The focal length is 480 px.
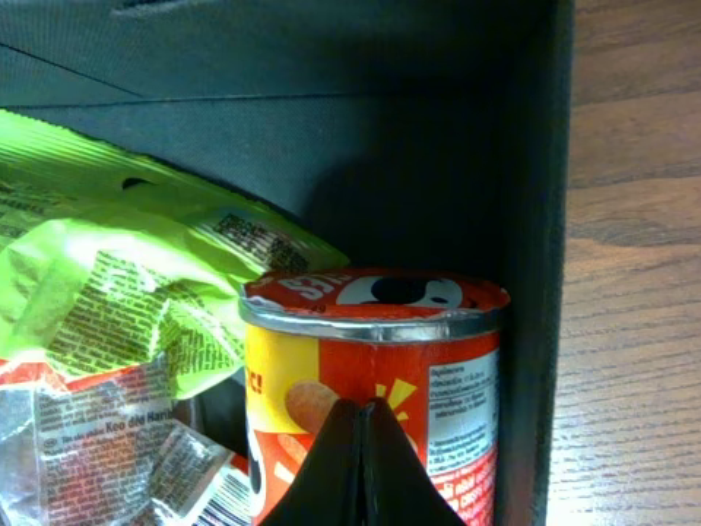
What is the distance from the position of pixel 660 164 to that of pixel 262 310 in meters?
0.12

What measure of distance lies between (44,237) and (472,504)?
13.9 cm

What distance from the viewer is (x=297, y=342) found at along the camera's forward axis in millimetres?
99

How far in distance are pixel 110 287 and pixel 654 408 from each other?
176 millimetres

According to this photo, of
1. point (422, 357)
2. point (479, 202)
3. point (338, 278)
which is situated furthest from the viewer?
point (479, 202)

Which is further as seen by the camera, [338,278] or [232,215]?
[232,215]

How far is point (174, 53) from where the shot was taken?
0.357 ft

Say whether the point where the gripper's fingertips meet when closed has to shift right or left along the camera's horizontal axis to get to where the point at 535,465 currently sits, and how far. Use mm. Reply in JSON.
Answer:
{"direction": "right", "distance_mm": 35}

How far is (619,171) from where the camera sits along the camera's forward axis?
5.62 inches

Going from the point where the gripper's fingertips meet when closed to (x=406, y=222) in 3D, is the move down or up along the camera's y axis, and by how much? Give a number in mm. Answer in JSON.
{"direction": "up", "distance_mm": 48}

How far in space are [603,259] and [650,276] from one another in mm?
15

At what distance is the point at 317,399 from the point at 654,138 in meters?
0.12

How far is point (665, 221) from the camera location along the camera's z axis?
14.3 cm

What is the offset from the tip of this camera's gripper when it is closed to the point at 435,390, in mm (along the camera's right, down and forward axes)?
(17, -8, 2)

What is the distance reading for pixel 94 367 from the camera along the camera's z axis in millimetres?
138

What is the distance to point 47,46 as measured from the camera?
0.343 feet

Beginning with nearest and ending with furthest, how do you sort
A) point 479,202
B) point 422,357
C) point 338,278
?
point 422,357, point 338,278, point 479,202

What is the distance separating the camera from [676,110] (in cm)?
13.8

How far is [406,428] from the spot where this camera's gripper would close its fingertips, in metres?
0.01

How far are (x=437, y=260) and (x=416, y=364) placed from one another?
6.6cm

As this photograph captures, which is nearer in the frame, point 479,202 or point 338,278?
point 338,278

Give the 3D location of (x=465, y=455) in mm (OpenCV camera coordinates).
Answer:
(25, 41, 101)

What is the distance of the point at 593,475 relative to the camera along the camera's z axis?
15.7 centimetres

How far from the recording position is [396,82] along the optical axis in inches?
5.30

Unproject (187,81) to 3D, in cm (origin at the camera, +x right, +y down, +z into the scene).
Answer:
(-4.6, -5.2, 13.5)

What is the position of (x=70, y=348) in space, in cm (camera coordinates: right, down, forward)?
(-8.1, 2.5, 13.7)

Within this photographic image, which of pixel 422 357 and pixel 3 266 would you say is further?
pixel 3 266
